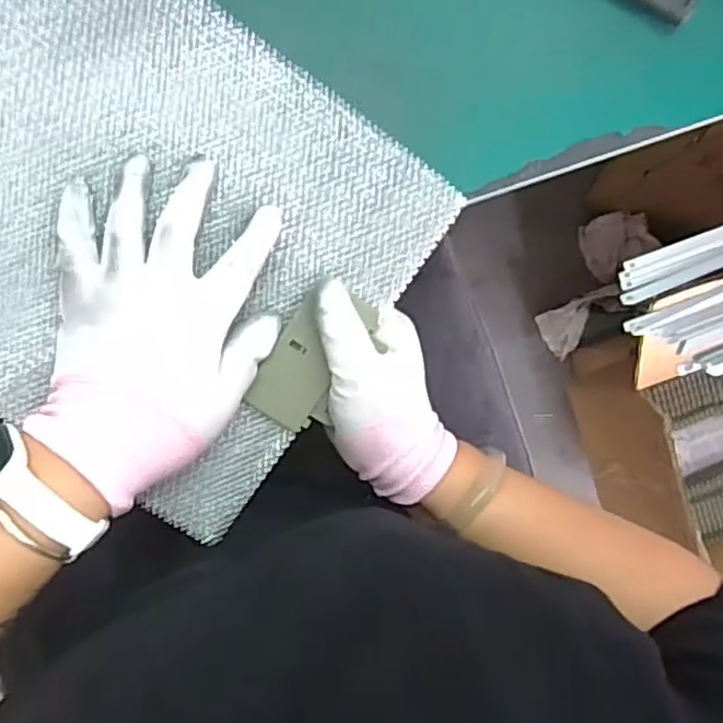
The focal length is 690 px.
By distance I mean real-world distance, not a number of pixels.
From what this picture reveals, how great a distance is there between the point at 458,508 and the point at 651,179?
808 mm

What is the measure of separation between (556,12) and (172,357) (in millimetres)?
305

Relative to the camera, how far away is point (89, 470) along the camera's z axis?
0.319 m

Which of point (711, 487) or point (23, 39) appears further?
point (711, 487)

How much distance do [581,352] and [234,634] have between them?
1.024 metres

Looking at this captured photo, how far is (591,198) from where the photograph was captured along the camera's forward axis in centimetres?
115.5

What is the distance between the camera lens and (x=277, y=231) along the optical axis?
1.237 ft

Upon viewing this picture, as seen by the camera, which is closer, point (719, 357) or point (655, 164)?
point (719, 357)

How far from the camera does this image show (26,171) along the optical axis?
1.191 feet

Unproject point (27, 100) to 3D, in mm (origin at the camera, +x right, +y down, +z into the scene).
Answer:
(-181, -141, 361)

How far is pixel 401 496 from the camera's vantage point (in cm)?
41.2

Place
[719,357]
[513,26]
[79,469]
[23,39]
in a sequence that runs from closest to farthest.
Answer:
[79,469] < [23,39] < [513,26] < [719,357]

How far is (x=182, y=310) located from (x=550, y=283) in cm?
93.6

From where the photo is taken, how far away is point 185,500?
15.45 inches

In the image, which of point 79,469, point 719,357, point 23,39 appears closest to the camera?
point 79,469

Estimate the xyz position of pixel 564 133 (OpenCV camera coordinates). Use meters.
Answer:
(0.120, -0.136, 0.422)

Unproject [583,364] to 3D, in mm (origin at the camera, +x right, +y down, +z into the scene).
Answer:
(367, 5, 1184)

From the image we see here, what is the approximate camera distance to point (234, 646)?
25.1cm

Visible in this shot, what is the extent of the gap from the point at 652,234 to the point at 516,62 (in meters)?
0.786

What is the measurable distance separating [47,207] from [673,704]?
0.363 meters

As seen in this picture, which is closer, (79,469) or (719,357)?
(79,469)

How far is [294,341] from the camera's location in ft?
1.286

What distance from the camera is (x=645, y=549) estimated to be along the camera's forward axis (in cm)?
40.9
